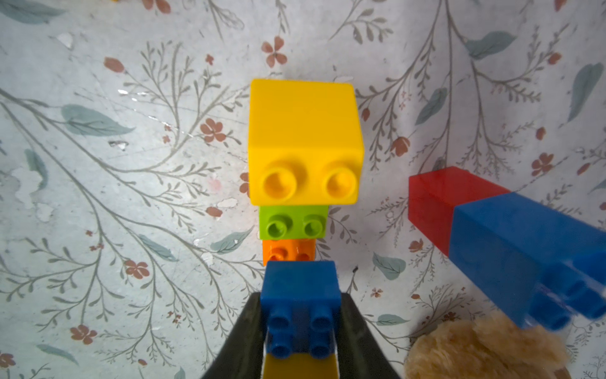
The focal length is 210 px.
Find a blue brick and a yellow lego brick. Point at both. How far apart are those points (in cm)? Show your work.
Blue brick: at (527, 253), depth: about 7.5 cm
Yellow lego brick: at (300, 366), depth: about 8.2 cm
Difference across the image: about 9.1 cm
Depth difference = 8.2 - 7.5 = 0.7 cm
Total distance = sqrt(difference across the image^2 + depth difference^2) = sqrt(9.1^2 + 0.7^2) = 9.1 cm
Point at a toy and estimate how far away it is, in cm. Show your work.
Pixel: (285, 249)
Edges: (263, 252), (315, 251)
Size in pixels = sqrt((315 - 263)^2 + (252 - 251)^2) = 52 px
Real size: about 2.7 cm
Depth = focal length * real size / size in pixels = 210 * 2.7 / 52 = 10.9 cm
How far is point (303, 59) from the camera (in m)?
0.11
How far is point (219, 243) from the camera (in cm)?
14.2
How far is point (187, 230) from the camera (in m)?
0.14
